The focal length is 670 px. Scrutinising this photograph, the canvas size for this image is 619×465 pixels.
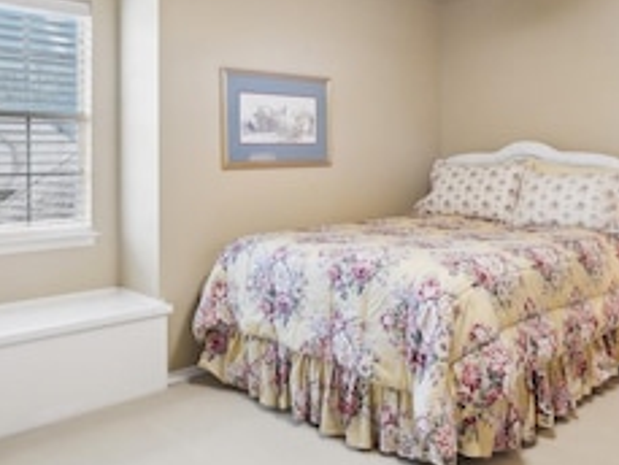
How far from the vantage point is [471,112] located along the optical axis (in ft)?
15.4

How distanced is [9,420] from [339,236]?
1.65 meters

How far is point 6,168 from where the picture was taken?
3.45 metres

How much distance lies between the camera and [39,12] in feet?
11.2

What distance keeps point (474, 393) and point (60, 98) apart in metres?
2.55

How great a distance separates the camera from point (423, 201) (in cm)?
457

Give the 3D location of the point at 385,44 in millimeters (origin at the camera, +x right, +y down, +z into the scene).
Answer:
(539, -1315, 4448)

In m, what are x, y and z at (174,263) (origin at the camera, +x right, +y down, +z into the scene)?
(-0.68, 0.13, 3.56)

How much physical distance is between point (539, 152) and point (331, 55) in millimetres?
1490

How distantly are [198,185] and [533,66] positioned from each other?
2.34 metres

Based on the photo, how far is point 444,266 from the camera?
263cm

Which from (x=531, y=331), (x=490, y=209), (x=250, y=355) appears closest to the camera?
(x=531, y=331)

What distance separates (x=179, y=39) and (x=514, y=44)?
90.0 inches

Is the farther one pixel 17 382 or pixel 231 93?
pixel 231 93

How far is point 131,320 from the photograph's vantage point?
10.9ft

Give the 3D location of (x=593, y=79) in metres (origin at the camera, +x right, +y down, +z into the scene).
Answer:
(1.78, -0.97, 3.95)

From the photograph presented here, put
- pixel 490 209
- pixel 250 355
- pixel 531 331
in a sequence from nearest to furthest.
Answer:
pixel 531 331 → pixel 250 355 → pixel 490 209

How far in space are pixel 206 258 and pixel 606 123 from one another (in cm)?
252

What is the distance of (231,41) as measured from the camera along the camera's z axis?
12.0ft

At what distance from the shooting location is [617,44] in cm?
380

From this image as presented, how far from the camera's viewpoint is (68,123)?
3609 mm

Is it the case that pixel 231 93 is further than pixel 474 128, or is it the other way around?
pixel 474 128
